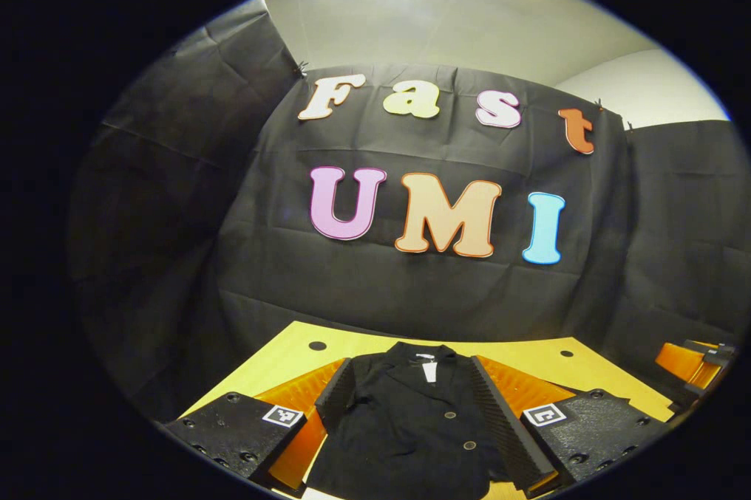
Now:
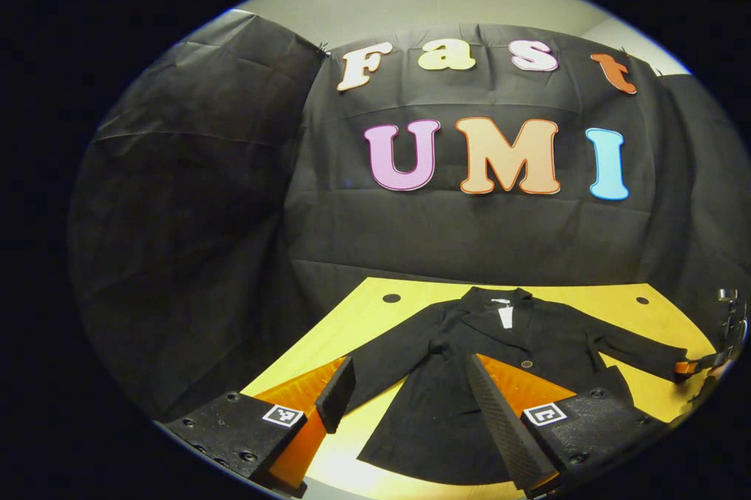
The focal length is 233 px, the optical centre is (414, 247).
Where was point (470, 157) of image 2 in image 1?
[409, 215]
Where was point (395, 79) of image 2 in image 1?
[356, 118]
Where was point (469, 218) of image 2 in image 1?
[399, 274]
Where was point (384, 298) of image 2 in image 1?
[310, 345]
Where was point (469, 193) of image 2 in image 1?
[403, 251]
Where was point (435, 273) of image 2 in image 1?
[361, 324]
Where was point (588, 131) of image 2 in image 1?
[531, 195]
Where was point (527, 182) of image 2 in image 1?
[461, 245]
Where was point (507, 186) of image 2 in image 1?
[441, 247]
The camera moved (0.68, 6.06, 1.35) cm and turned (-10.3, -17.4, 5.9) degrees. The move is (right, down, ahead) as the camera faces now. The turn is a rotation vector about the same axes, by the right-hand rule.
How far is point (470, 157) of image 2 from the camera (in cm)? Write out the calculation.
Match in image 1: (409, 215)
Lens distortion: too large to triangulate
Depth by eye ≈ 68.9 cm
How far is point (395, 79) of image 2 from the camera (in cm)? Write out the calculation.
Match in image 1: (356, 118)
Lens distortion: too large to triangulate
Depth by eye ≈ 70.6 cm
